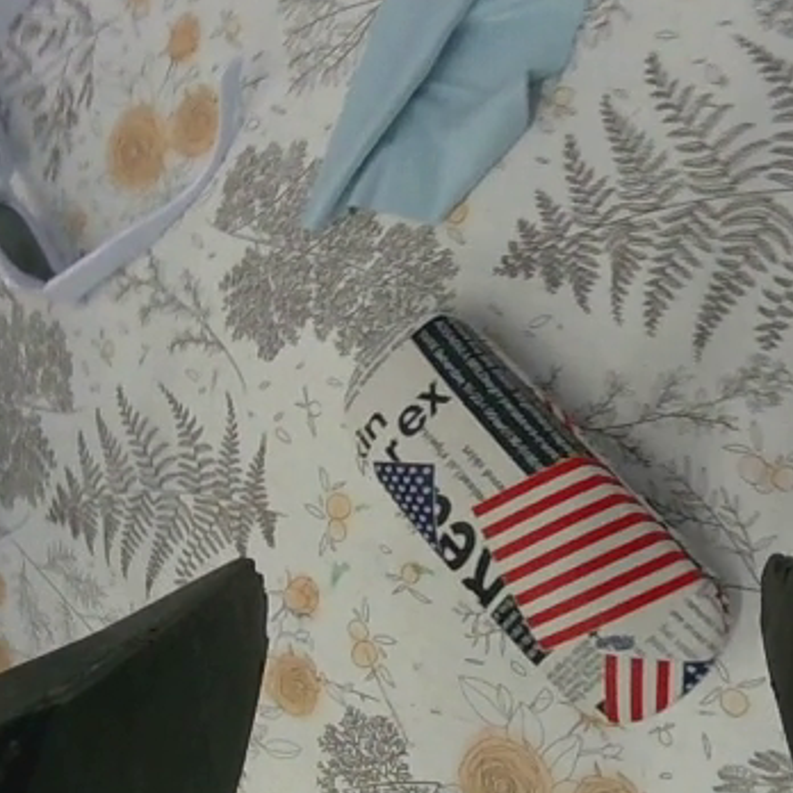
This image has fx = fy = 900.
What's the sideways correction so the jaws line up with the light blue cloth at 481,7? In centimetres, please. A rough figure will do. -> 1 left
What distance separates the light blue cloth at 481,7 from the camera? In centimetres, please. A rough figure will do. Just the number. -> 32
